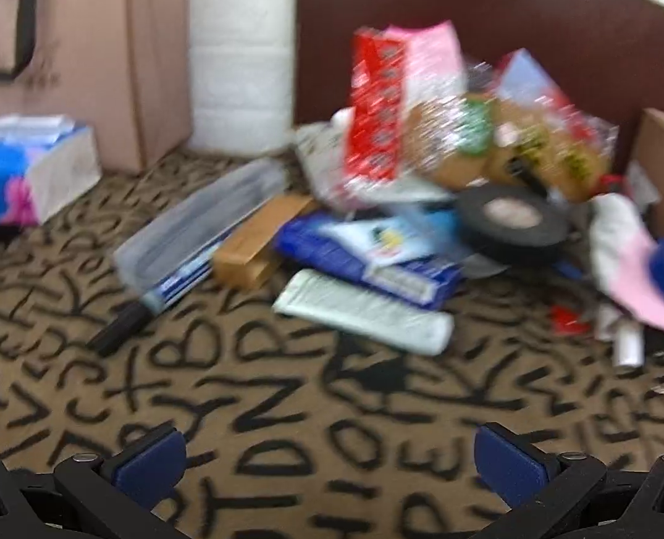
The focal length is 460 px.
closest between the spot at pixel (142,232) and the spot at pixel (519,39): spot at pixel (142,232)
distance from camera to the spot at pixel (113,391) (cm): 22.3
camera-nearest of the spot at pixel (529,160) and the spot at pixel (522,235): spot at pixel (522,235)
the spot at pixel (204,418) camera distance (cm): 21.5
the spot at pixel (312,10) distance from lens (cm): 41.6
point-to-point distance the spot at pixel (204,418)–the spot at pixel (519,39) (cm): 42.5
